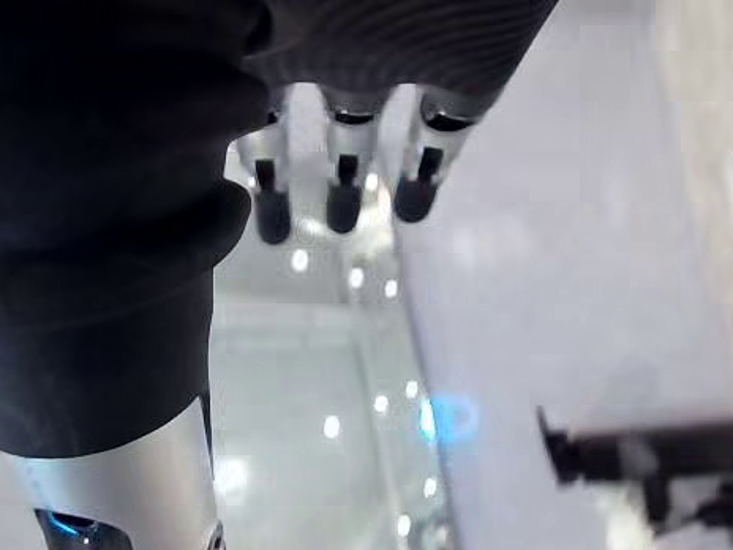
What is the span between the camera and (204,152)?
63mm

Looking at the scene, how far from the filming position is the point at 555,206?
0.549m

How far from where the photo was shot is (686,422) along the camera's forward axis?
1.576 ft

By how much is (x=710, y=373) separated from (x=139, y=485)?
0.555 metres

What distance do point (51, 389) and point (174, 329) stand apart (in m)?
0.017

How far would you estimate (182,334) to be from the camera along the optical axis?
2.90 inches

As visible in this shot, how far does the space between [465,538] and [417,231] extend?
0.387m

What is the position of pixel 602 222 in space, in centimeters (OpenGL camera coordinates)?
(25.9, 5.8, -52.7)

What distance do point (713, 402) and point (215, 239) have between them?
56.1 centimetres

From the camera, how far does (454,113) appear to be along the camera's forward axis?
0.124m

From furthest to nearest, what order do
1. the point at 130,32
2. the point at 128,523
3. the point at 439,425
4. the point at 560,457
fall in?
the point at 439,425 > the point at 560,457 > the point at 128,523 > the point at 130,32

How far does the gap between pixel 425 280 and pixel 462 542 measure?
328 millimetres

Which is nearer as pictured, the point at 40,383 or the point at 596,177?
the point at 40,383

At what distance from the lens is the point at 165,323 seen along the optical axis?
2.73 inches

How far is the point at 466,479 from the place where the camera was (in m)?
0.574

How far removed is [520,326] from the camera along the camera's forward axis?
55.9cm

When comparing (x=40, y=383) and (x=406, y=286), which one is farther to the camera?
(x=406, y=286)

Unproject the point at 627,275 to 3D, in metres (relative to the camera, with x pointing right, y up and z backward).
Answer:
(0.281, -0.001, -0.513)

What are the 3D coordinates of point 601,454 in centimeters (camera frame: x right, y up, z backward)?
(22.6, -17.3, -45.3)

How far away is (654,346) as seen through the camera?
498mm

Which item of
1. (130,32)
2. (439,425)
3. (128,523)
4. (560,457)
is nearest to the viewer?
(130,32)

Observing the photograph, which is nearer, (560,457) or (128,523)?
(128,523)
